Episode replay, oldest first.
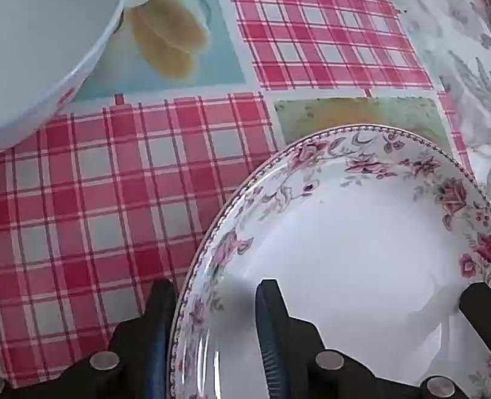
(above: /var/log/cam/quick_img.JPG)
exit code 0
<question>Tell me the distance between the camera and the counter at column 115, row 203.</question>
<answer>128 mm</answer>
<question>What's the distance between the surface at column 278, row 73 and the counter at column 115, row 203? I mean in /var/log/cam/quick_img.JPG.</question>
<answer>94 mm</answer>
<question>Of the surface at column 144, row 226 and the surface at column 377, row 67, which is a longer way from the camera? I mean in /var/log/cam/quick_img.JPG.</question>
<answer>the surface at column 377, row 67</answer>
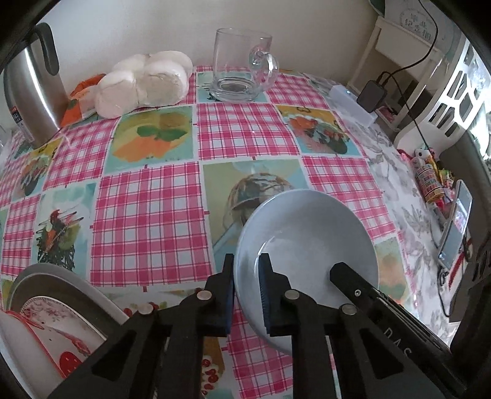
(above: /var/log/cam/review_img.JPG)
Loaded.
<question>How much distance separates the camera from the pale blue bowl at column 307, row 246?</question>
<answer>148 mm</answer>
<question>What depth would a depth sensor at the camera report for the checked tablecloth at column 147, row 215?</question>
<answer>163 mm</answer>
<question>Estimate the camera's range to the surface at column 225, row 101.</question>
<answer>257 mm</answer>
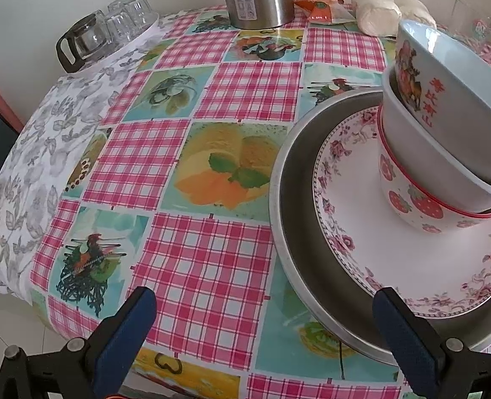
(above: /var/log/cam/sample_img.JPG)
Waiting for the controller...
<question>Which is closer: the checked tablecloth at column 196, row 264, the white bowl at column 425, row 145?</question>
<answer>the white bowl</answer>
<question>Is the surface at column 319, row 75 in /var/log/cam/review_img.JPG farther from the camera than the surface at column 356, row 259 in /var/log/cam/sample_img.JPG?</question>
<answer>yes</answer>
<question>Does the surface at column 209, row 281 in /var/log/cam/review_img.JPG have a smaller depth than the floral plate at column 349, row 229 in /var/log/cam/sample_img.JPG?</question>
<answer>yes</answer>
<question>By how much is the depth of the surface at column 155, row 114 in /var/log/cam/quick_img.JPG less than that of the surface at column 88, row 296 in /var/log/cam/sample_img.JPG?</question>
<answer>74 mm</answer>
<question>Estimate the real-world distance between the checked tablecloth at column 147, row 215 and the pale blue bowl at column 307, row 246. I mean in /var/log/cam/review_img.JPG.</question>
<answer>147 mm</answer>
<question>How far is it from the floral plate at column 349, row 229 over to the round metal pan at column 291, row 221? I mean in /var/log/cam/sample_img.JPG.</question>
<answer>46 mm</answer>
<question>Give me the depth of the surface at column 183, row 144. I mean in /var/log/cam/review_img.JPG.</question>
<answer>202 mm</answer>
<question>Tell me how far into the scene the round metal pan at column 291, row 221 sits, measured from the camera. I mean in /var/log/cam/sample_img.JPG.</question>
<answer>164 mm</answer>
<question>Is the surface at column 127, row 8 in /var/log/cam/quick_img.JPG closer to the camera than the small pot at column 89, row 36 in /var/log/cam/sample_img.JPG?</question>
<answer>yes</answer>
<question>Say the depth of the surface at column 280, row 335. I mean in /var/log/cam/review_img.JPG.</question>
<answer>66 mm</answer>
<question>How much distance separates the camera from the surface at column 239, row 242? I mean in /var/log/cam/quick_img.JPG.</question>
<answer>125 mm</answer>
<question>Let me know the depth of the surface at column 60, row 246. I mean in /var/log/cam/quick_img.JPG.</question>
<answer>117 mm</answer>
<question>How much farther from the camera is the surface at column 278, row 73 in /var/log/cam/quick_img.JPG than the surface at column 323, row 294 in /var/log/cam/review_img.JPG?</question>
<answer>29 mm</answer>
